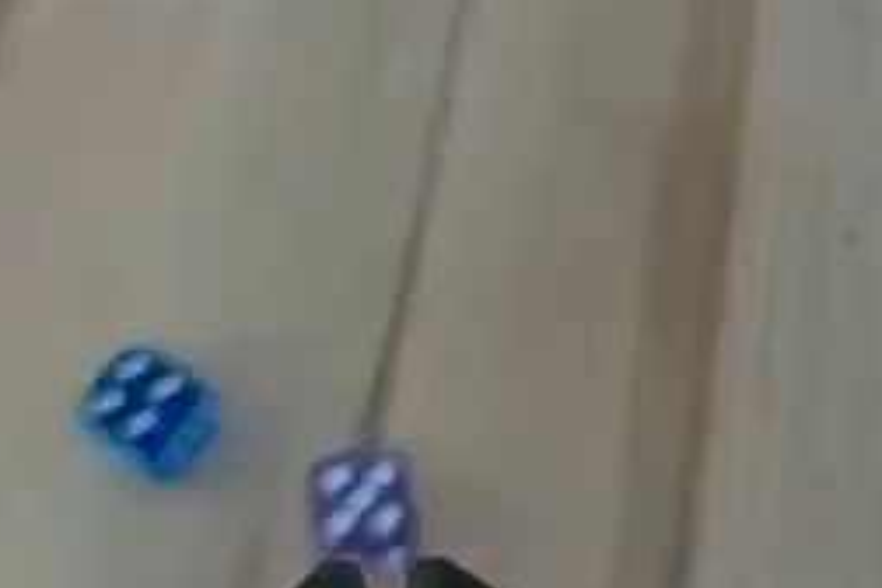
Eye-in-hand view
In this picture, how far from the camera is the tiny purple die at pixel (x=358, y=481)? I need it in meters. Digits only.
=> 0.147
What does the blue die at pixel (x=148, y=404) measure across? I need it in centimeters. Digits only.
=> 1.8
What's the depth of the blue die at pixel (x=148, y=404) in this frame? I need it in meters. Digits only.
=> 0.154
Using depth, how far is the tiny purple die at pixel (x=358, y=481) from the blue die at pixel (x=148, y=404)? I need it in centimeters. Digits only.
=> 3.1
